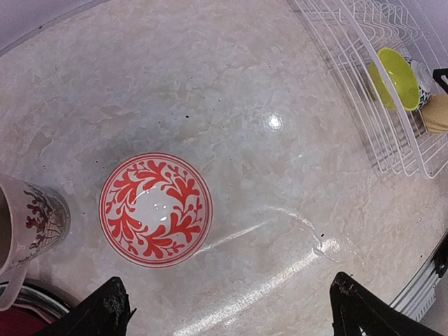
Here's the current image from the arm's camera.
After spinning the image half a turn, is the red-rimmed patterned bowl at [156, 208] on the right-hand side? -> yes
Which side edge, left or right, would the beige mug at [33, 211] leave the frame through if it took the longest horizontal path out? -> right
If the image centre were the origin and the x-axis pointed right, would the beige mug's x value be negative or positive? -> negative
